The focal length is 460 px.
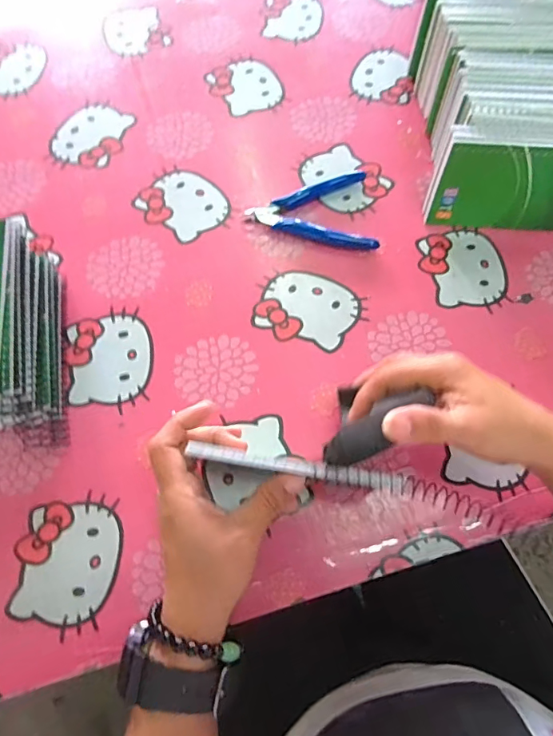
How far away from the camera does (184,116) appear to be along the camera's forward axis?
482mm

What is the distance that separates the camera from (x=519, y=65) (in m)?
0.401

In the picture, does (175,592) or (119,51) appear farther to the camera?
(119,51)

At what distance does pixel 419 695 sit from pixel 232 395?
10.43 inches

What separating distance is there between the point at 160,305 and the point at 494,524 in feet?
1.036

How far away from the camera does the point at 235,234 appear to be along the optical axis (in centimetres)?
42.8

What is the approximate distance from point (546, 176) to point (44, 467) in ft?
1.527

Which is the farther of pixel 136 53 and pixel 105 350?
pixel 136 53

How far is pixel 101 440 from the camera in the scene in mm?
357

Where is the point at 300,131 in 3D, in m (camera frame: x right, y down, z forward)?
(0.025, -0.242, 0.476)

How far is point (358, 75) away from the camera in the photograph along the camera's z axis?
508 mm

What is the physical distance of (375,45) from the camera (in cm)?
52.7

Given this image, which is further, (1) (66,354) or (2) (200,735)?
(1) (66,354)

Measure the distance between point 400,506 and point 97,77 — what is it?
53.0 centimetres

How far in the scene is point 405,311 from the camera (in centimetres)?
40.2

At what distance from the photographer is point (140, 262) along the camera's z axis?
16.45 inches

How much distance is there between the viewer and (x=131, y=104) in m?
0.487

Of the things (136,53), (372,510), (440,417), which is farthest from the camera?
(136,53)

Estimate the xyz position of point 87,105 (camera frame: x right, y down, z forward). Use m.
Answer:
(-0.199, -0.276, 0.488)

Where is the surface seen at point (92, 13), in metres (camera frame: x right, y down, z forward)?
(-0.214, -0.413, 0.540)

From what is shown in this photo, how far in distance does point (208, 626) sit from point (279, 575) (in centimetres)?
7.8

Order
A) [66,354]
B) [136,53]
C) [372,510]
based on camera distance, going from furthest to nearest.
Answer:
[136,53] → [66,354] → [372,510]

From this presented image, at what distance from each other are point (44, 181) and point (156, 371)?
236 millimetres
